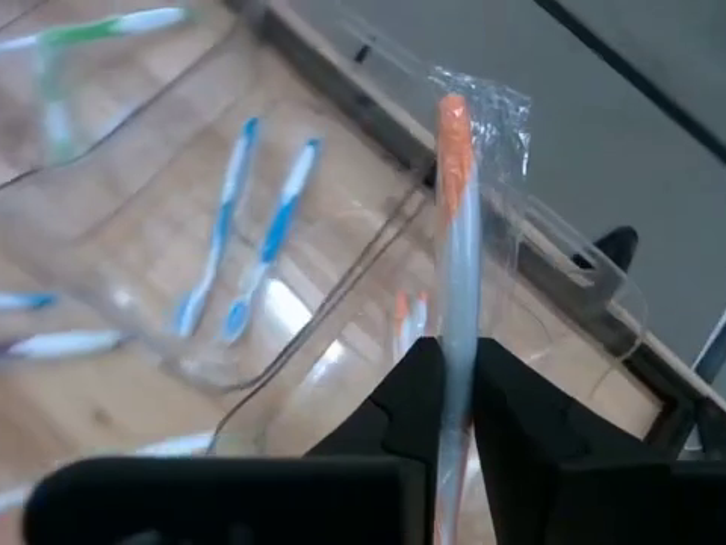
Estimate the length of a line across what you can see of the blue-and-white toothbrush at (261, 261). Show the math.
Physical size ≈ 18.1 cm
Edge pixels: (226, 341), (315, 139)
Apparent size = √((315 - 226)² + (341 - 139)²) = 221 px
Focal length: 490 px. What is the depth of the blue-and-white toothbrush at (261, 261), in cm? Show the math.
Depth = focal length · physical size / apparent size = 490 · 18.1 / 221 = 40.1 cm
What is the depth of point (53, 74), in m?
0.391
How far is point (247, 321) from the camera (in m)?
0.362
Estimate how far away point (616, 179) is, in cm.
146.2
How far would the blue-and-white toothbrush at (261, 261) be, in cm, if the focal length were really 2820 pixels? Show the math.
Depth = focal length · physical size / apparent size = 2820 · 18.1 / 221 = 231.0 cm
